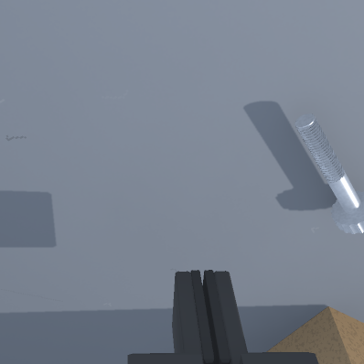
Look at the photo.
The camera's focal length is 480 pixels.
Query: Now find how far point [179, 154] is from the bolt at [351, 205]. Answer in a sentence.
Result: The straight-line distance between the bolt at [351, 205] and point [179, 154] is 4.7 centimeters.
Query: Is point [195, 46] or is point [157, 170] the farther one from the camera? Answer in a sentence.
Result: Between point [195, 46] and point [157, 170], the more distant from the lens is point [157, 170].
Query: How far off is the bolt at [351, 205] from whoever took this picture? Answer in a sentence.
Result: The range from the camera to the bolt at [351, 205] is 13.1 centimeters.
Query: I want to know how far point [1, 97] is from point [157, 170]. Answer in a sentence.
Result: In the real scene, point [1, 97] and point [157, 170] are separated by 4.5 centimeters, point to point.
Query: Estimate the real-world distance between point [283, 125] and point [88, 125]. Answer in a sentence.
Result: The 3D distance between point [283, 125] and point [88, 125] comes to 4.9 centimeters.
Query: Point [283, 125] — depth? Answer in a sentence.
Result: Point [283, 125] lies at roughly 12.4 centimeters from the camera.
